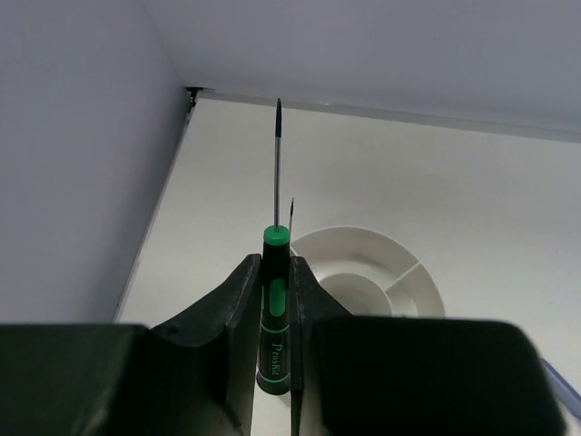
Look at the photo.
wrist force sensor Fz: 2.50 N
Checking: how far is point [428, 146] from my camera right now? It's roughly 16.1 inches from the lens.
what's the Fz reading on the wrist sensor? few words 2.50 N
Is point [129, 203] more in the foreground than point [556, 27]? True or false? False
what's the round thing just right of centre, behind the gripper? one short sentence It's a round dish with divided compartments.
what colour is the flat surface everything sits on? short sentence The surface is white.
distance from camera to point [440, 28]? Roughly 12.9 inches from the viewpoint.
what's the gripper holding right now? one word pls Screwdriver
Depth-wise, the white divided cup seen at [381, 272] or the green-black screwdriver seen at [275, 313]: which comes first? It's the green-black screwdriver.
